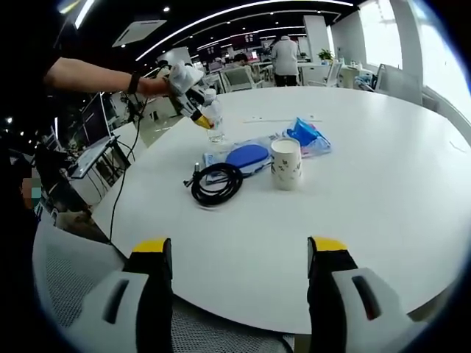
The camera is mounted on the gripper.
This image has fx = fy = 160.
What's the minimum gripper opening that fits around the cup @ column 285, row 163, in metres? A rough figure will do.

My estimate is 0.06 metres.

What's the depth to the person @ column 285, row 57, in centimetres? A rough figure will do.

Close to 180 centimetres.

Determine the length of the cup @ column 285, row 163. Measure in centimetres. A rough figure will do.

Probably 10 centimetres.

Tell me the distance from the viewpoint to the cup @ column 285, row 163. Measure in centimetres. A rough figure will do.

26 centimetres from the camera.

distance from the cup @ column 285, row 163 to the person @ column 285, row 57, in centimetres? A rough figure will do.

Somewhere around 242 centimetres.

